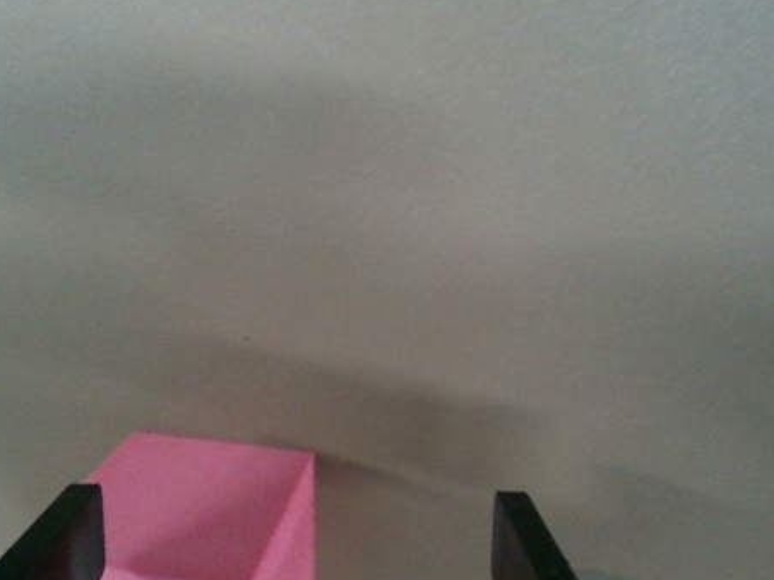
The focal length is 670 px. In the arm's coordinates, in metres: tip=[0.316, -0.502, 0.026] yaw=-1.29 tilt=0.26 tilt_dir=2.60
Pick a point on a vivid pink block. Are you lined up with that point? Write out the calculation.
Vivid pink block: at (199, 538)
Going straight down, the gripper lands at: (328, 452)
Gap right in the image ~ -0.024 m
Gap up in the image ~ -0.003 m
Image right, in the arm's axes = (cos(yaw), sin(yaw)) = (cos(-1.29), sin(-1.29)) = (0.277, -0.961)
Image up, in the arm's axes = (-sin(yaw), cos(yaw)) = (0.961, 0.277)
Move = gap right * image right + gap up * image up = -0.024 * (0.277, -0.961) + (-0.003) * (0.961, 0.277) = (-0.010, 0.022) m
New position = tip + move = (0.316, -0.502) + (-0.010, 0.022) = (0.306, -0.480) m
Distance to move = sqrt((-0.010)**2 + 0.022**2) = 0.024 m
Lined up (within 0.02 m)? 0.024 >= 0.02, so no
